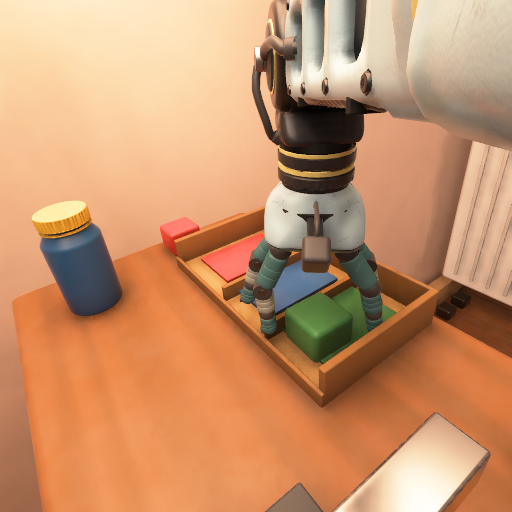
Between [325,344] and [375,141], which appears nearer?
[325,344]

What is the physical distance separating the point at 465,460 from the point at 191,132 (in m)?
0.631

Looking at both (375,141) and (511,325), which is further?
(511,325)

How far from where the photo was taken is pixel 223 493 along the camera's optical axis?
0.255 m

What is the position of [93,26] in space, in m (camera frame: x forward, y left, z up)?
(0.513, 0.237, 0.334)

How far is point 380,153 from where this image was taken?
39.65 inches

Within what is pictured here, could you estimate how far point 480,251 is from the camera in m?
1.226

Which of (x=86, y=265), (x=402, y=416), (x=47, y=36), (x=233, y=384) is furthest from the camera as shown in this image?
(x=47, y=36)

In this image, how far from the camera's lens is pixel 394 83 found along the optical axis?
0.073 metres

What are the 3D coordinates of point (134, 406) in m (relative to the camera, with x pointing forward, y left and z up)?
(0.324, 0.112, -0.139)

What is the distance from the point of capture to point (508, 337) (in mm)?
1341

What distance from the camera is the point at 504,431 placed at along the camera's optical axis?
0.274m

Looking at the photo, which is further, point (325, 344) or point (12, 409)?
point (12, 409)

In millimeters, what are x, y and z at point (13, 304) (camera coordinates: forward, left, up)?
(484, 333, -67)

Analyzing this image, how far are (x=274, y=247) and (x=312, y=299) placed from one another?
9.5cm

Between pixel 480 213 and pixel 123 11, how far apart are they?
3.878 ft

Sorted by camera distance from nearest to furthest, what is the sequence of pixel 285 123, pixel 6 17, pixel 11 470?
pixel 285 123 → pixel 6 17 → pixel 11 470

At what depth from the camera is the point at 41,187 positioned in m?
0.554

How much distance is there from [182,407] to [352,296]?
0.218m

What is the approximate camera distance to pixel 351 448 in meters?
0.274

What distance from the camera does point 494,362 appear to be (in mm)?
329

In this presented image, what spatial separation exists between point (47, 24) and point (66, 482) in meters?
0.554

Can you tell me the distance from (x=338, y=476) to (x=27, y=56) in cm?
61.7
